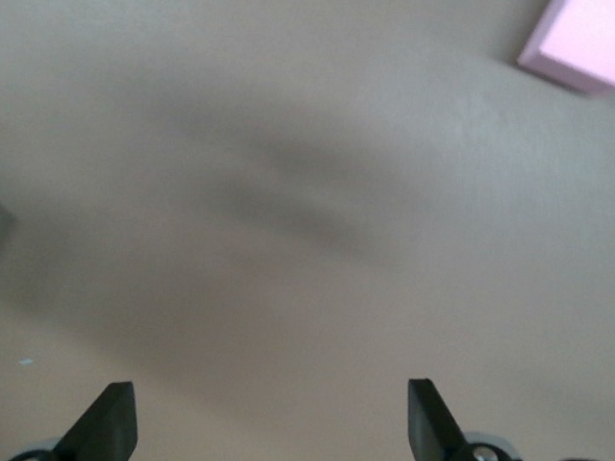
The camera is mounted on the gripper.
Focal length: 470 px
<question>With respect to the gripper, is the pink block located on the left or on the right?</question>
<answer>right</answer>
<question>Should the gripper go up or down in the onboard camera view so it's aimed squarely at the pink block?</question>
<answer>up</answer>
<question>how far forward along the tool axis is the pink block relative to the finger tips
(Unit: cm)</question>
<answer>12.9 cm</answer>
